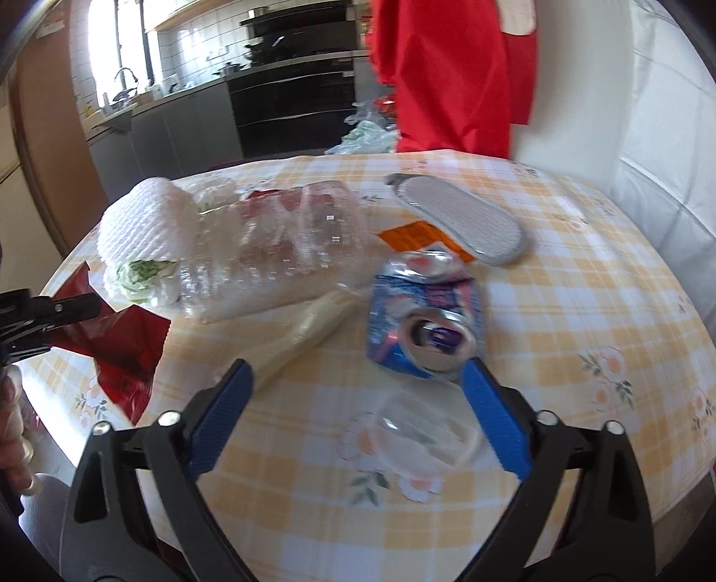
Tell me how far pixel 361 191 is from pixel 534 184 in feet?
0.992

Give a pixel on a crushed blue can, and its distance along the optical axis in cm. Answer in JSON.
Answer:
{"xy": [425, 323], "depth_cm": 17.2}

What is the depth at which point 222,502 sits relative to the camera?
0.379 ft

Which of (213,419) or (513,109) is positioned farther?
(513,109)

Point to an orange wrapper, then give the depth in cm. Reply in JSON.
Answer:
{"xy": [412, 235], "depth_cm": 26.6}

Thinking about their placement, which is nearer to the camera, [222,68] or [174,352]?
[174,352]

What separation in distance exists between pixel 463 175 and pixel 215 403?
45.2 cm

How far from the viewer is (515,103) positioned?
339mm

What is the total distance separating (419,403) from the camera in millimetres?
163

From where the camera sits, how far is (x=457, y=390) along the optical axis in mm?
165

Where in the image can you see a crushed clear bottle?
(286, 250)

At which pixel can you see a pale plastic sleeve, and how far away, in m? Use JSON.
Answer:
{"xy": [309, 331], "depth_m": 0.198}

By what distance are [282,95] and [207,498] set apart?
6.696 ft

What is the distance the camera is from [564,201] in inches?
13.49

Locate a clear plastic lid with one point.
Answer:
(415, 439)

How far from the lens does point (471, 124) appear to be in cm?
40.8

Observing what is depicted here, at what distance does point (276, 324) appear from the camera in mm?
215

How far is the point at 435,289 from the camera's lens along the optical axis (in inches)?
8.33

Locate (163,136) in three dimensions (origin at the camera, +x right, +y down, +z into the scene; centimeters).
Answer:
(-127.2, -97.7, 124.9)

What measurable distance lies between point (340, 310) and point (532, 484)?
0.571 feet

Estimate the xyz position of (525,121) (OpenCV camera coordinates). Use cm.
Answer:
(29.9, -29.7, 36.3)

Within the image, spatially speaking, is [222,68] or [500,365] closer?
[500,365]
